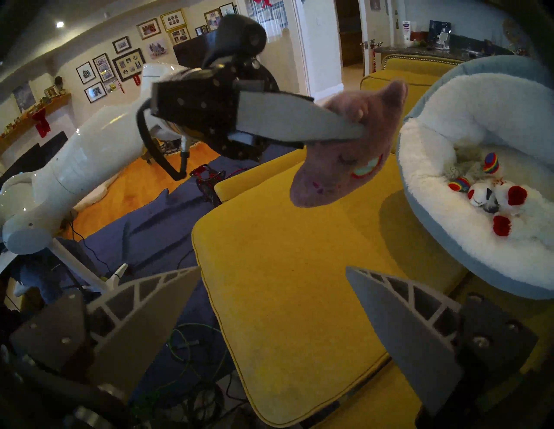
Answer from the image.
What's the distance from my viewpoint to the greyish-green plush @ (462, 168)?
I'd estimate 32.4 cm.

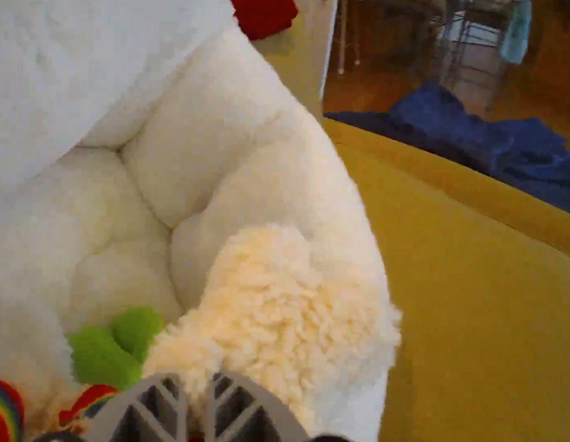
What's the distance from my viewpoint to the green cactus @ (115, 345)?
I'd estimate 20.8 cm.

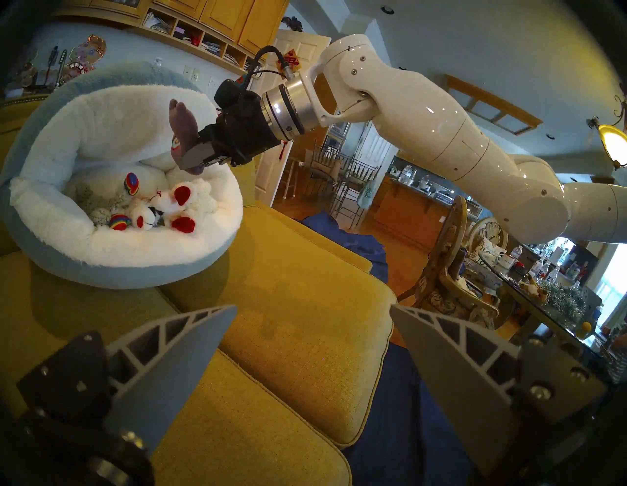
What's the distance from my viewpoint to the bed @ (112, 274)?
I'd estimate 27.2 cm.

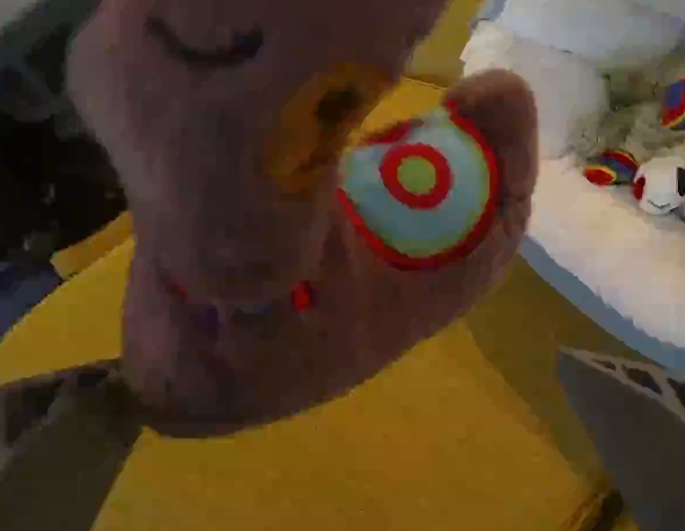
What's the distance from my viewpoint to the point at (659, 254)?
I'd estimate 32.9 cm.

